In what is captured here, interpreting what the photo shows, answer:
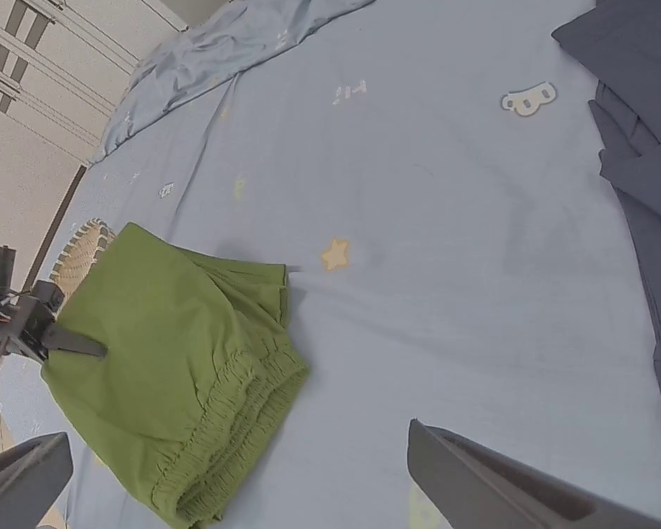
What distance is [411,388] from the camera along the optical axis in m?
0.268

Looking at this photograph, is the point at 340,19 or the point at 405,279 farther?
the point at 340,19

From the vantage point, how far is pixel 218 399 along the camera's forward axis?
0.296 metres

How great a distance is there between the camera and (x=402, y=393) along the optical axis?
10.62 inches

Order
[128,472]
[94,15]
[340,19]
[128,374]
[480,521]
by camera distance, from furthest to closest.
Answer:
[94,15], [340,19], [128,374], [128,472], [480,521]

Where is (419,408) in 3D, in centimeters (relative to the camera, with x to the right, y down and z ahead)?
(6.7, 10.2, 25.8)

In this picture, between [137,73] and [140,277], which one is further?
[137,73]

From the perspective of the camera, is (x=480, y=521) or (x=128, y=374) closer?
(x=480, y=521)

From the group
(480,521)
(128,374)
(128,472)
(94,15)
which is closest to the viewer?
(480,521)

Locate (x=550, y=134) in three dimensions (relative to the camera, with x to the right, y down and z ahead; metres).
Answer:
(0.192, -0.106, 0.290)

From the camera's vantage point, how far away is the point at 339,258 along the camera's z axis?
357 mm

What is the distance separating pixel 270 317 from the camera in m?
0.340

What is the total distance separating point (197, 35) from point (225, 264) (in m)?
0.803

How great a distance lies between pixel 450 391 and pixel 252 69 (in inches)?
26.88

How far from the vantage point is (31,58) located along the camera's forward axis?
1.237 m

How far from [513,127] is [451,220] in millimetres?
107

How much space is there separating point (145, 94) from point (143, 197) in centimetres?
42.0

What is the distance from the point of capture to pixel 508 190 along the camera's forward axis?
29.4 centimetres

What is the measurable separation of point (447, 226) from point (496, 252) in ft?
0.161

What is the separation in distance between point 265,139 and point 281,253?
8.65 inches

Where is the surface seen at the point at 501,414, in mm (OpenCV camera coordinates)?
(115, 96, 229)

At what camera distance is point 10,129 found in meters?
2.232

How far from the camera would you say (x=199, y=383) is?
310 millimetres
